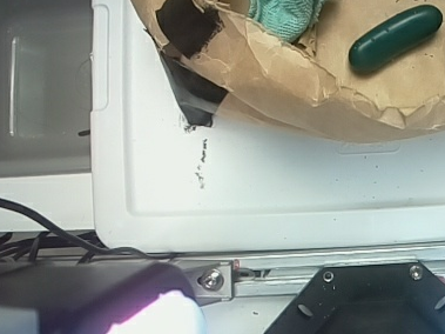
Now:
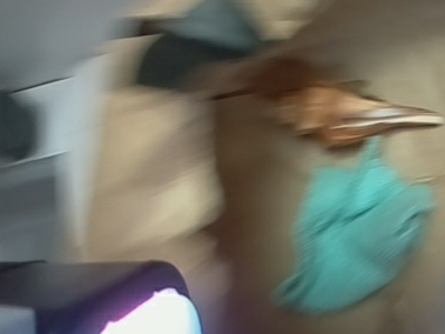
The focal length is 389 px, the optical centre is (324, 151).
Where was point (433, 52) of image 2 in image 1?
out of view
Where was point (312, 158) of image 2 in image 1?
out of view
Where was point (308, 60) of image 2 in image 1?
out of view
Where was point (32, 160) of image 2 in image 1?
out of view
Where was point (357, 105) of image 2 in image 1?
out of view
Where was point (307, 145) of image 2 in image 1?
out of view
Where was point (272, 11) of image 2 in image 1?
out of view
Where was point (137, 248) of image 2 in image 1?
out of view
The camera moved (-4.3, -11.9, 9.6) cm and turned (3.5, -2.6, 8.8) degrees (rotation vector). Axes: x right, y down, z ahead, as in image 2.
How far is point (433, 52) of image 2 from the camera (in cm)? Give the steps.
Same point in image 1: out of view, so can't triangulate
Estimated depth: about 20.4 cm
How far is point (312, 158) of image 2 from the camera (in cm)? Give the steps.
Same point in image 1: out of view, so can't triangulate
Estimated depth: about 20.1 cm
